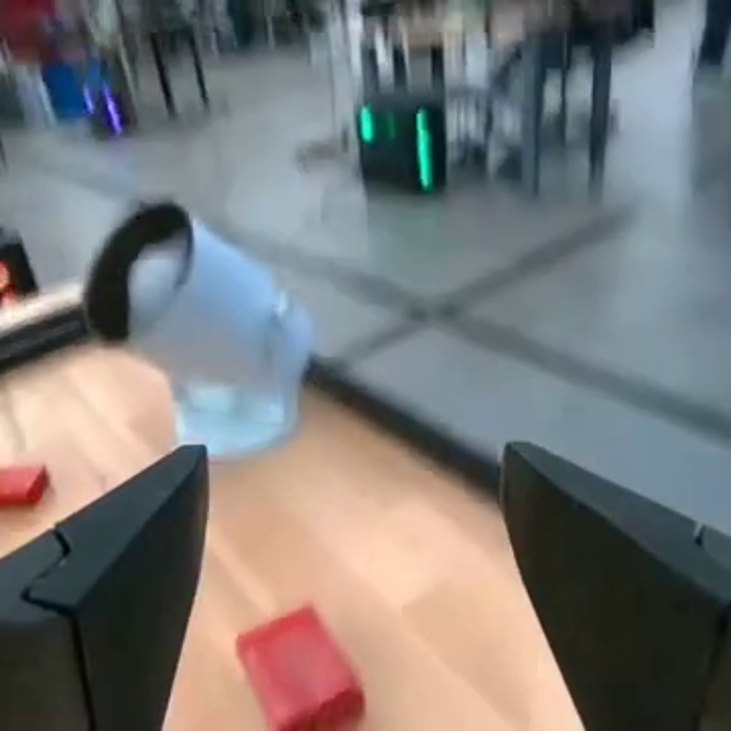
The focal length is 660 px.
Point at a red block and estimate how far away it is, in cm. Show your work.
Position in the image: (305, 681)
Edges: (259, 696), (343, 656)
Apparent size = √((343 − 259)² + (696 − 656)²) = 93 px
Real size ≈ 4.5 cm
Distance from the camera = focal length × real size ÷ apparent size = 660 × 4.5 ÷ 93 = 31.9 cm
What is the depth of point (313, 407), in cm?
56.0
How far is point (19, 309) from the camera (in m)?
0.821
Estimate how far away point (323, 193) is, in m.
3.941
